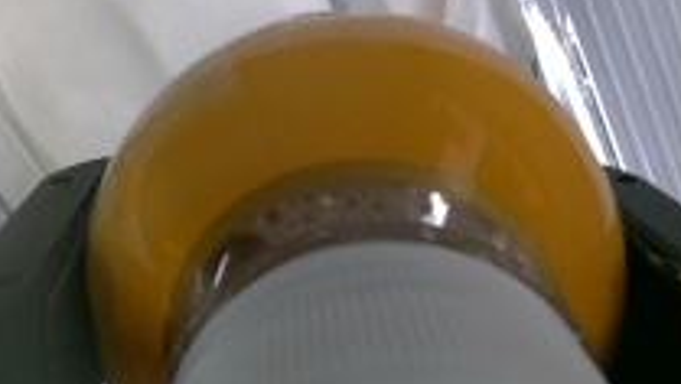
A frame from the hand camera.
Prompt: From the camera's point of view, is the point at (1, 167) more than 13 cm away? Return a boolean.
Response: True

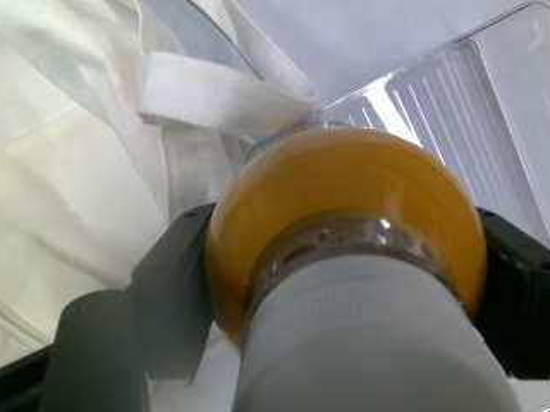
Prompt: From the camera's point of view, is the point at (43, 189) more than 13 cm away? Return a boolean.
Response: True

